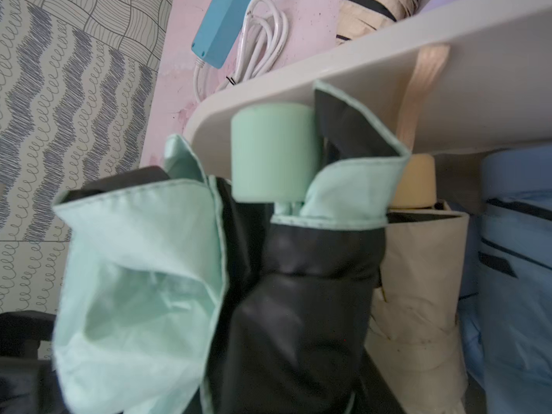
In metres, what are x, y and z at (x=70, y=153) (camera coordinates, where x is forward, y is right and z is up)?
(0.487, -0.372, 0.092)

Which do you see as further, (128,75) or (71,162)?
(128,75)

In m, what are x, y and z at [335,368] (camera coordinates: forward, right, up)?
(0.066, 0.015, -0.037)

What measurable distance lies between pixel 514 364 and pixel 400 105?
0.382 ft

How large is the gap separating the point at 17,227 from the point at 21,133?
0.144m

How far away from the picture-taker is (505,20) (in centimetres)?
6.8

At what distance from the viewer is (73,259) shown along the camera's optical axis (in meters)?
0.078

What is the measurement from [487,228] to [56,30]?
2.097 ft

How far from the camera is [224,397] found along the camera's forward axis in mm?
64

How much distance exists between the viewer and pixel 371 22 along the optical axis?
0.211 metres

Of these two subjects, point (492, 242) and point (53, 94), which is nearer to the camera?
point (492, 242)

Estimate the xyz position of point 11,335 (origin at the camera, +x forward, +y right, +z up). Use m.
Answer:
(0.163, -0.154, -0.070)

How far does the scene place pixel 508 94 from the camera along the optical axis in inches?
3.86

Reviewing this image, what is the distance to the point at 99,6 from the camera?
47.7 centimetres

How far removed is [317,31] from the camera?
28.7 centimetres

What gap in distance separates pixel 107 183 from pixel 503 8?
0.120 metres

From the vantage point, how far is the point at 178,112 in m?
0.458

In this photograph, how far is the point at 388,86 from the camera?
0.102 metres

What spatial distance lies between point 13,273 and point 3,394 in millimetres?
517

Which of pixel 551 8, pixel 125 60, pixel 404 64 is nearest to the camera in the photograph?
pixel 551 8

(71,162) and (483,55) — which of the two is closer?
(483,55)

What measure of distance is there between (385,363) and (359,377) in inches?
3.29

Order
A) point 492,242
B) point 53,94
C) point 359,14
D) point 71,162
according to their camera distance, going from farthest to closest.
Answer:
point 71,162, point 53,94, point 359,14, point 492,242
